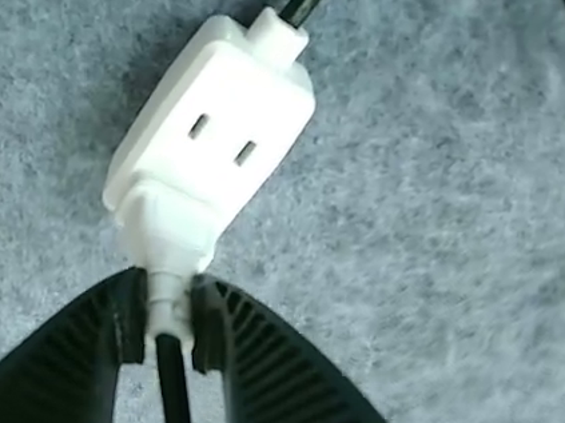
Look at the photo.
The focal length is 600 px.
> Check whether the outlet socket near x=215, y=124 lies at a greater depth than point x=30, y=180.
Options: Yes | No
No
